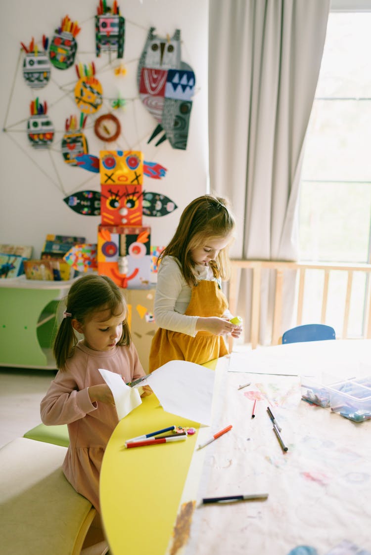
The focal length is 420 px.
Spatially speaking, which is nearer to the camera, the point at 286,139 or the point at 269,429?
the point at 269,429

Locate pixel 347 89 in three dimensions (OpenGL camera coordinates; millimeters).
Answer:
(1007, 1168, -2588)

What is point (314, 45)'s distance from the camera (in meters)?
2.38

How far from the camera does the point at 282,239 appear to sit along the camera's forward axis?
2.57 metres

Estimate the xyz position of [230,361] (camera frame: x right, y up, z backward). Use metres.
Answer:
(0.13, -0.25, -1.26)

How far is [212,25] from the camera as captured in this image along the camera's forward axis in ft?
7.92

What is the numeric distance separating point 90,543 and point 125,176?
5.89 feet

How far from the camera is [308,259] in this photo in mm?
2781

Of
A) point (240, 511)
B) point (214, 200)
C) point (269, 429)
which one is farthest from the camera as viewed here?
point (214, 200)

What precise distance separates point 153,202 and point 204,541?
2266mm

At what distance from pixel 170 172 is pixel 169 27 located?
84cm

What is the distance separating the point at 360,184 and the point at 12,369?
8.34 feet

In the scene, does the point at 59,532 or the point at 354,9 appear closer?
the point at 59,532

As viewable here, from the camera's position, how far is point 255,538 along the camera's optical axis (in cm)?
57

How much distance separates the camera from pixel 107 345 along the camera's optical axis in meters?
1.10

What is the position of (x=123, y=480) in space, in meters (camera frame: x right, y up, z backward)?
(-0.10, -0.34, -0.70)

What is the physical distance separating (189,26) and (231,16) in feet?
0.84

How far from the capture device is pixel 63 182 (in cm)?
271

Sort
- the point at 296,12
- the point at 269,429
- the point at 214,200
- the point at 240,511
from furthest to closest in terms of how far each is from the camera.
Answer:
1. the point at 296,12
2. the point at 214,200
3. the point at 269,429
4. the point at 240,511

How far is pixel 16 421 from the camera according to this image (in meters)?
2.08

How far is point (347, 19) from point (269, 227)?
1.33 metres

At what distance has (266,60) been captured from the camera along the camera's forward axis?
2385 mm

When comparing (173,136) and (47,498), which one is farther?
(173,136)
